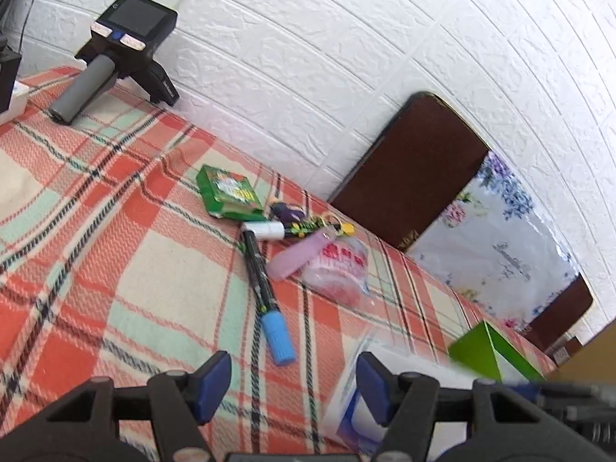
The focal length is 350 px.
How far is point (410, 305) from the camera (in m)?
0.455
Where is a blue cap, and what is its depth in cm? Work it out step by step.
Position in the image: (274, 323)
Edges: (269, 311), (287, 364)
Size in pixels = sqrt((287 - 269)**2 + (364 - 311)**2) = 56 px
Real size ~ 4.4 cm
Distance from the camera = focal length * real size / size in pixels = 350 * 4.4 / 56 = 27.5 cm
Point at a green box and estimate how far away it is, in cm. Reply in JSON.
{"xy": [484, 350], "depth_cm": 37.8}
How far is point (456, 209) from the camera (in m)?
0.542
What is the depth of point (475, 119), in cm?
46.1
